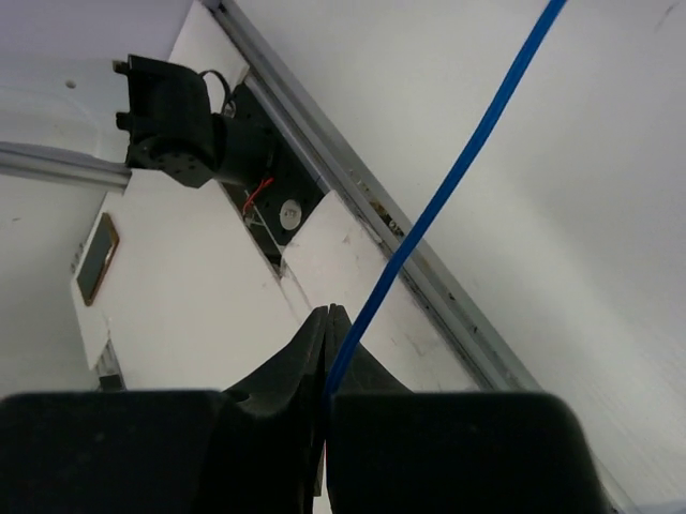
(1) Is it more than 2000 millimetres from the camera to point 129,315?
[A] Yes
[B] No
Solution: B
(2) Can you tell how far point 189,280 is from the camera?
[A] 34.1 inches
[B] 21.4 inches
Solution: B
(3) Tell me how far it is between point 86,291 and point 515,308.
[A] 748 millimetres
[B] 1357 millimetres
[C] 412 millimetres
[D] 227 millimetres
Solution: A
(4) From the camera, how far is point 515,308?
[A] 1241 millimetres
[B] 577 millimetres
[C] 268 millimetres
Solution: C
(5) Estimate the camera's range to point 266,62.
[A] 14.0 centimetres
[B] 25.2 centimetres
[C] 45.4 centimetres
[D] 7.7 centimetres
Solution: C
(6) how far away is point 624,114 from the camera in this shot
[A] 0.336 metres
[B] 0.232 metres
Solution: B
